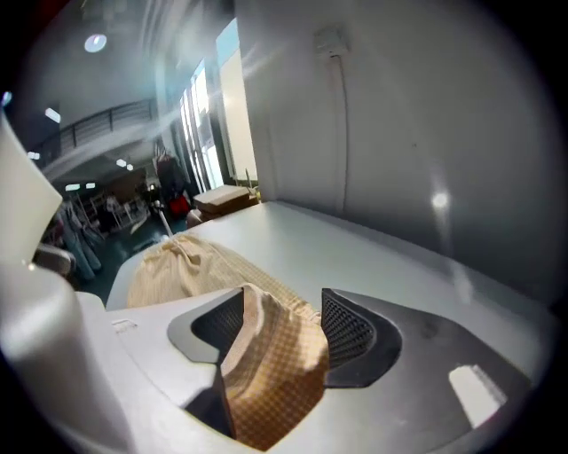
Point (272, 235) vs point (199, 198), which is nearer the lens?
Answer:
Point (272, 235) sits closer.
Depth comparison between the spot at (182, 262) and point (166, 186): which is farther?
Answer:
Point (166, 186) is farther.
does the camera sit more than 40 centimeters from point (274, 278)
Answer:
Nope.
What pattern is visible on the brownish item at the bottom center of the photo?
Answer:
A checkered pattern
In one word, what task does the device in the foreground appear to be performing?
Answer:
Grasping
How far away from the viewer does point (309, 138) sit?
Answer:
36.9 centimeters, roughly.
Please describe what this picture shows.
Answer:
A gripper holds part of a tan, patterned piece of fabric over a white table beside a plain wall, with brown boxes and a large indoor space in the background.
